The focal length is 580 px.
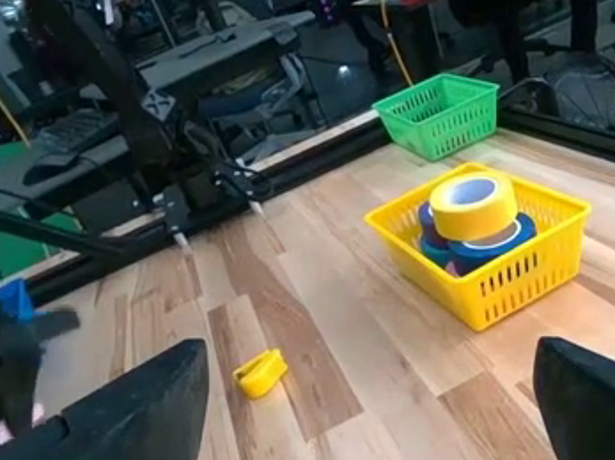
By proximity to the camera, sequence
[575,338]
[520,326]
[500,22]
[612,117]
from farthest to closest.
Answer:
[500,22]
[612,117]
[520,326]
[575,338]

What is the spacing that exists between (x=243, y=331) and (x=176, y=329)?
0.280 ft

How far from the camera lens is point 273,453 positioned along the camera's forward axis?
0.369m

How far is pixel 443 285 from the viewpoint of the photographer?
39.9 cm

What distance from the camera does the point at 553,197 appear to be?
1.347 ft

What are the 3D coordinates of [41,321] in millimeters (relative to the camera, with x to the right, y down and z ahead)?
(-205, 71, 445)

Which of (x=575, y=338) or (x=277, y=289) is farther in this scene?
(x=277, y=289)

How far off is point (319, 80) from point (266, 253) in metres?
3.073

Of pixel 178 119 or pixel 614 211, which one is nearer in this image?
pixel 614 211

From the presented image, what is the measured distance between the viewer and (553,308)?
1.279 feet

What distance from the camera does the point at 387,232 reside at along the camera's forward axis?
46.3 centimetres

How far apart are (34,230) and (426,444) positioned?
22.83 inches

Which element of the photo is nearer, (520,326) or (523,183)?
(520,326)

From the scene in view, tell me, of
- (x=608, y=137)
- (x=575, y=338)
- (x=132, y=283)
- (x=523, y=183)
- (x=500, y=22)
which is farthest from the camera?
(x=500, y=22)

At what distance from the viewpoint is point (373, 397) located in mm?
381

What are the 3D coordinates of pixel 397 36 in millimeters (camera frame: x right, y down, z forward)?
(410, -874, 2635)

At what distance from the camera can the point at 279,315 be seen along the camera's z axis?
20.24 inches

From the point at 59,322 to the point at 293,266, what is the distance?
23.0 centimetres

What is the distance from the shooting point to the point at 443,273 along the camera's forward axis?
1.266ft

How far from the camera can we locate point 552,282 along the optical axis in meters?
0.397

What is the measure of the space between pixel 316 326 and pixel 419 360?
109 millimetres

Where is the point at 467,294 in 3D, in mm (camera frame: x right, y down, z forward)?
(105, 43, 373)

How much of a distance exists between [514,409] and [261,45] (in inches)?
45.72
